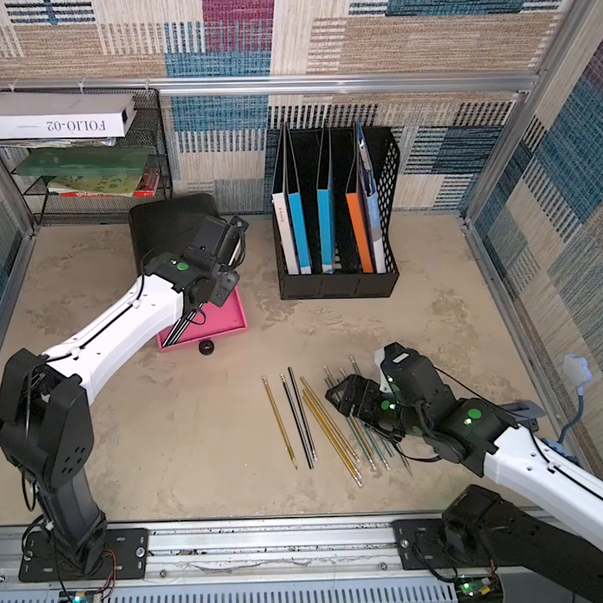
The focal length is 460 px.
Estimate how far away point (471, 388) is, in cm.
93.1
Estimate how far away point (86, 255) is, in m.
1.158
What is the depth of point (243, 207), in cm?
125.6
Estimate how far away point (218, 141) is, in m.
1.094
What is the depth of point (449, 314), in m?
1.038
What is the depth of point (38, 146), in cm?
82.6
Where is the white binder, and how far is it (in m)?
(282, 215), 0.882 m
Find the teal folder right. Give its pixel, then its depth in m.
(326, 192), 0.842 m
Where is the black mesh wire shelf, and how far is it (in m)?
(56, 181), 1.016 m
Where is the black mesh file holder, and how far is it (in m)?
(382, 142), 1.052 m
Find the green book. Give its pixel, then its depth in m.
(122, 159), 1.045 m
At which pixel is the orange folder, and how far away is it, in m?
(352, 199), 0.867 m
